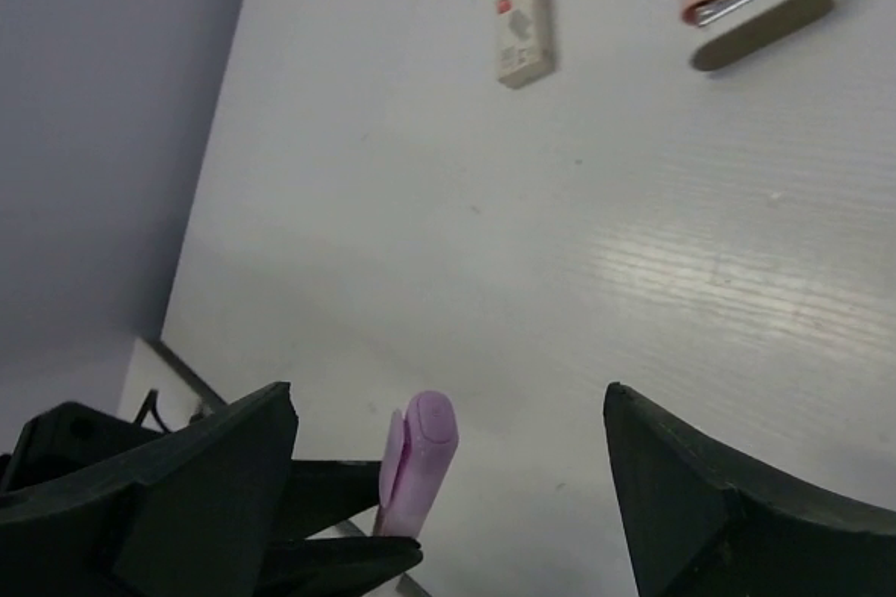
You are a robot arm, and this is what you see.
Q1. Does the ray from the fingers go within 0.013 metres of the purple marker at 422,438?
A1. no

